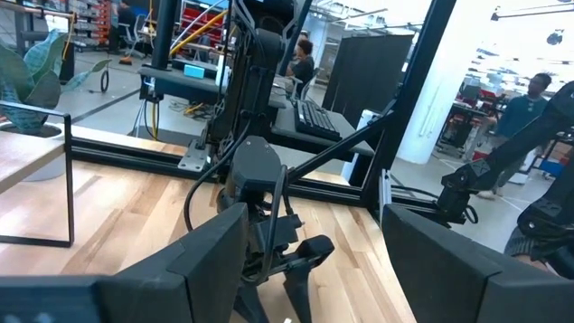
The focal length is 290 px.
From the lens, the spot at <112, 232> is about 41.7 centimetres away.
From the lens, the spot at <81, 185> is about 50.6 centimetres away.
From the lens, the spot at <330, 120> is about 108.4 centimetres away.
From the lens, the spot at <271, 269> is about 34.9 centimetres away.
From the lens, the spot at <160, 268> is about 6.1 centimetres away.
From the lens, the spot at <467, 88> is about 421.6 centimetres away.
